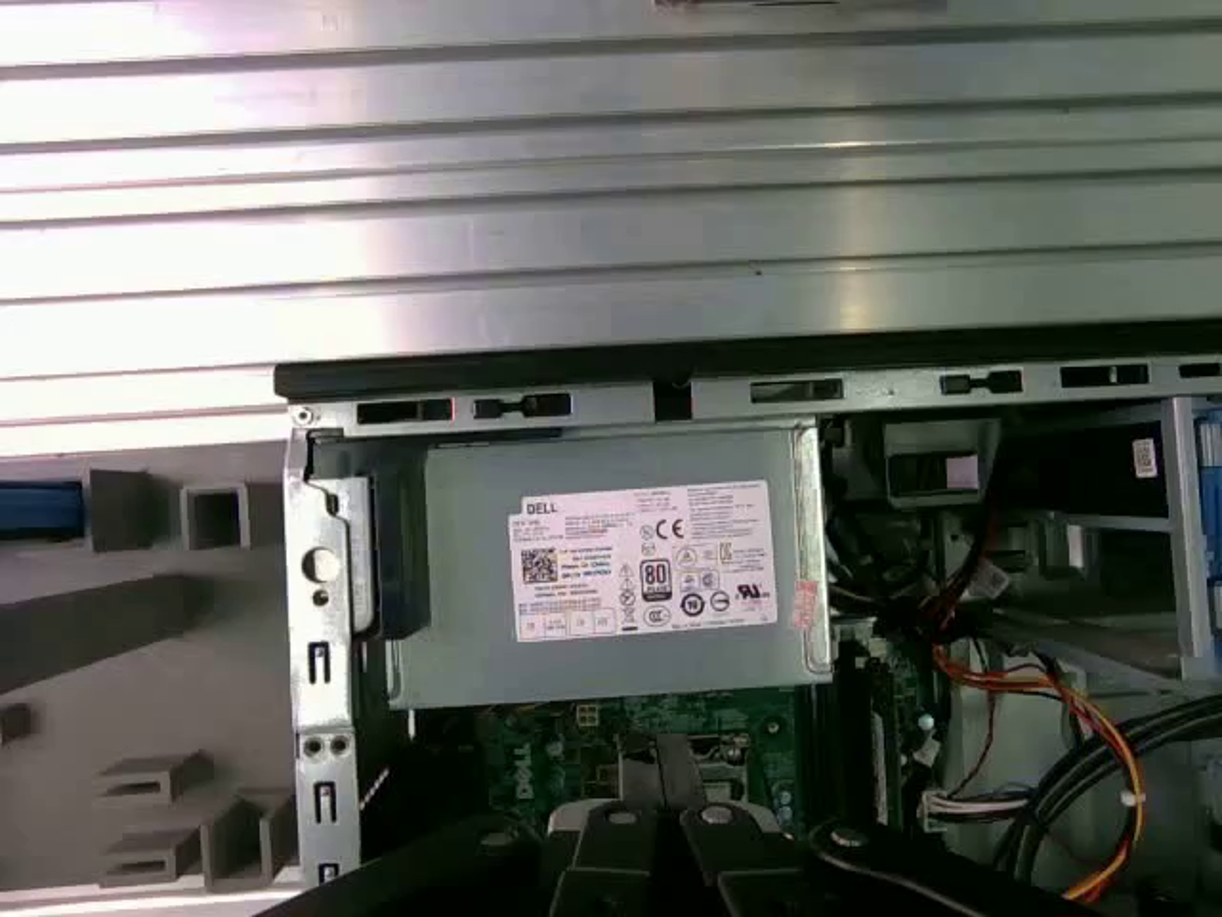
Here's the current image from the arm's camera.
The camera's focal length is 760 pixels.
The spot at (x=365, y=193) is 0 centimeters above the table.
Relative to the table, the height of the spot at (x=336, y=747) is 17 centimeters.
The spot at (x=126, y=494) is 2 centimeters above the table.
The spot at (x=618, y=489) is 16 centimeters above the table.
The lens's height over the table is 38 centimeters.
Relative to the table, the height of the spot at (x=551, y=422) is 17 centimeters.
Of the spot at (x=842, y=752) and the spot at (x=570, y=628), the spot at (x=842, y=752) is lower.
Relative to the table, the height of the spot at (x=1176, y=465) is 16 centimeters.
